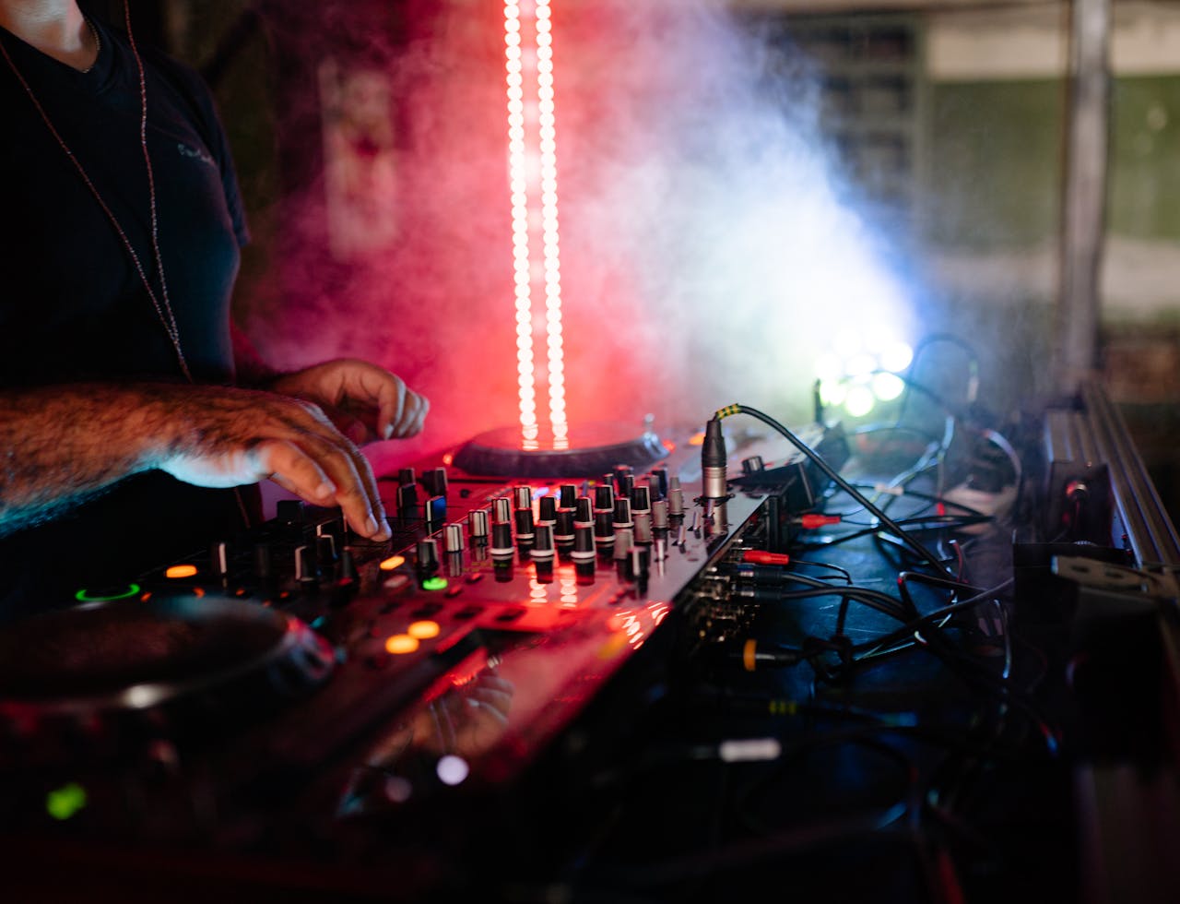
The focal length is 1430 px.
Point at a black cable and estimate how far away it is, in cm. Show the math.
Pixel: (837, 481)
Edge pixels: (730, 405), (945, 568)
Apparent size = √((945 - 730)² + (568 - 405)²) = 270 px
Actual size ≈ 22.0 cm
Depth = focal length · actual size / apparent size = 1430 · 22.0 / 270 = 116.5 cm
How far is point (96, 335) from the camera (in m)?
1.208
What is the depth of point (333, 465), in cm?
95.3
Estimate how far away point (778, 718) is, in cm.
88.7
